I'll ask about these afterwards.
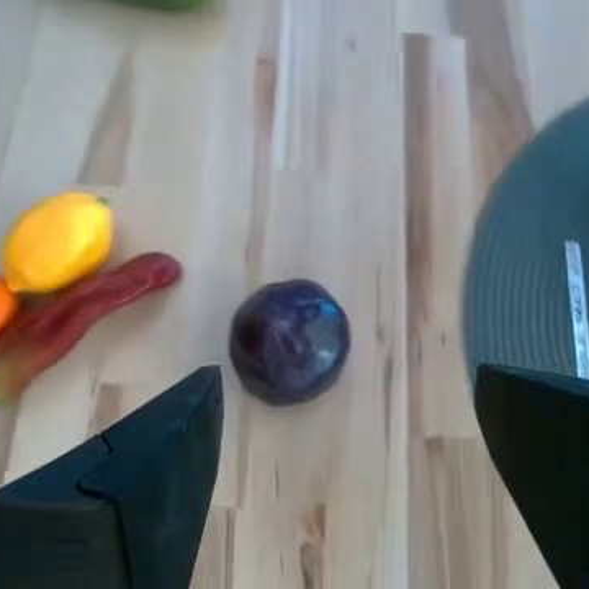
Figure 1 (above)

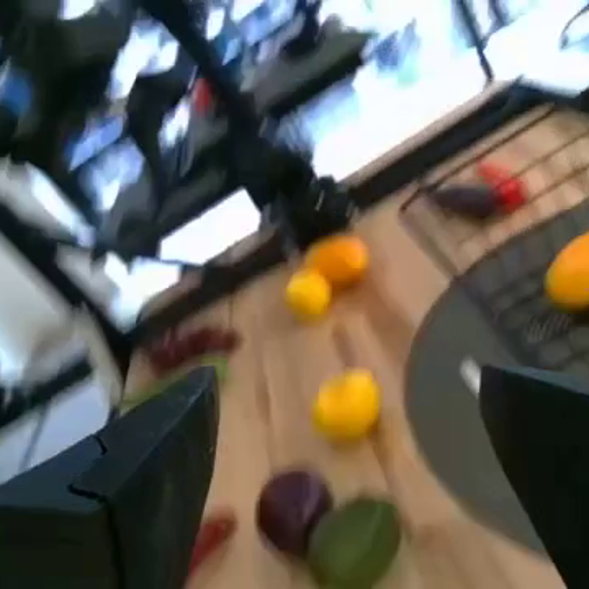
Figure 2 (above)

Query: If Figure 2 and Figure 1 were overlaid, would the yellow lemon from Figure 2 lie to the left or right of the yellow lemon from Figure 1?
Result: right
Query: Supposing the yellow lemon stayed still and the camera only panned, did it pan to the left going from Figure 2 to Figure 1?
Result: no
